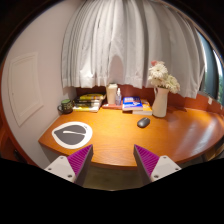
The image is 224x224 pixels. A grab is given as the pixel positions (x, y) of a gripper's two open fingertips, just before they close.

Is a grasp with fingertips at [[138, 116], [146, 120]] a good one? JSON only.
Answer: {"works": false, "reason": "finger_hits_object"}

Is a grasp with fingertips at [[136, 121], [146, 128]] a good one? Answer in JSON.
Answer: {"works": true}

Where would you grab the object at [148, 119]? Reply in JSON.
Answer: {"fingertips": [[136, 122], [148, 127]]}

